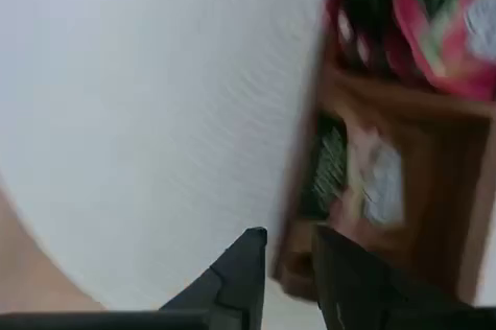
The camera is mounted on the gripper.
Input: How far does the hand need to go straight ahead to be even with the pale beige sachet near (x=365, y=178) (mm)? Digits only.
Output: 35
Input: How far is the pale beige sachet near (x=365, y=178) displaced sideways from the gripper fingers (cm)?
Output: right: 3.6
